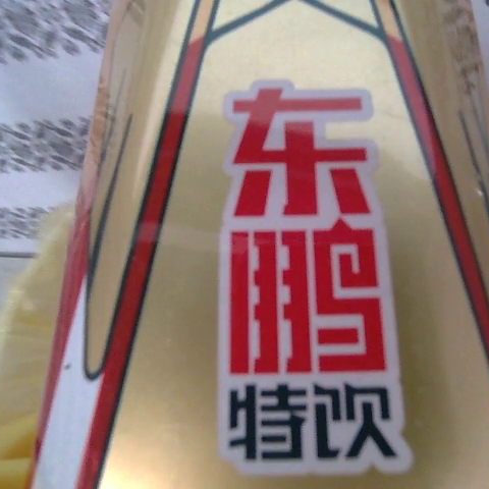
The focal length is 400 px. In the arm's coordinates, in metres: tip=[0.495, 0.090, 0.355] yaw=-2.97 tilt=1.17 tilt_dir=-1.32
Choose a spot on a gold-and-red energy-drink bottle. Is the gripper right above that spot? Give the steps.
Gold-and-red energy-drink bottle: at (295, 311)
Where the gripper would land: (304, 400)
Error right in the image ≈ 0.007 m (as if seen from straight overhead; perspective puts the point's pixel left of the landing spot)
Error up in the image ≈ -0.005 m (as if seen from straight overhead; perspective puts the point's pixel above the landing spot)
Image right, in the arm's axes = (cos(yaw), sin(yaw)) = (cos(-2.97), sin(-2.97)) = (-0.985, -0.171)
Image up, in the arm's axes = (-sin(yaw), cos(yaw)) = (0.171, -0.985)
Move = error right × image right + error up × image up = 0.007 × (-0.985, -0.171) + (-0.005) × (0.171, -0.985) = (-0.008, 0.004) m
New position = tip + move = (0.495, 0.090) + (-0.008, 0.004) = (0.487, 0.094) m
Distance to move = √((-0.008)² + 0.004²) = 0.009 m
Lined up (within 0.02 m)? 0.009 < 0.02, so yes
